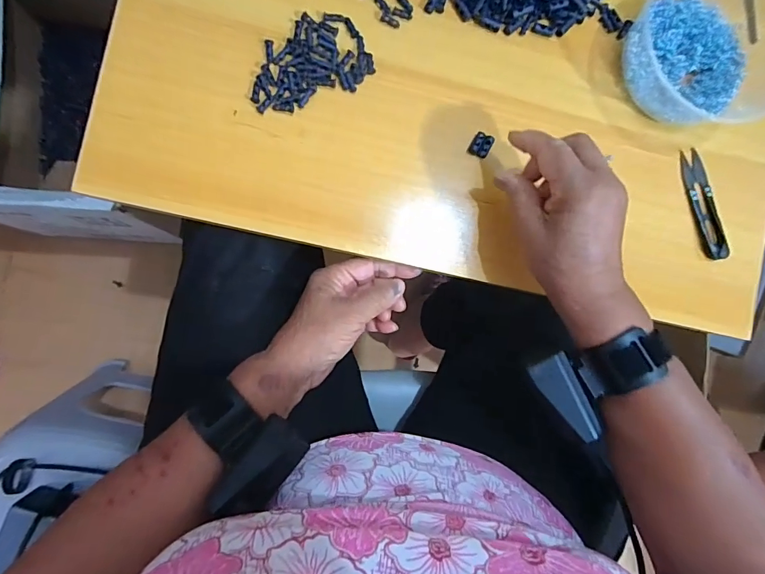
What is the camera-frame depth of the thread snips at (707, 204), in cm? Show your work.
Opposite edges: (690, 149), (722, 260)
True span across the view ≈ 10.4 cm
Apparent span = √((722 − 690)² + (260 − 149)²) = 116 px
Focal length ≈ 420 px
Distance from the camera = focal length × true span ÷ apparent span = 420 × 10.4 ÷ 116 = 37.7 cm
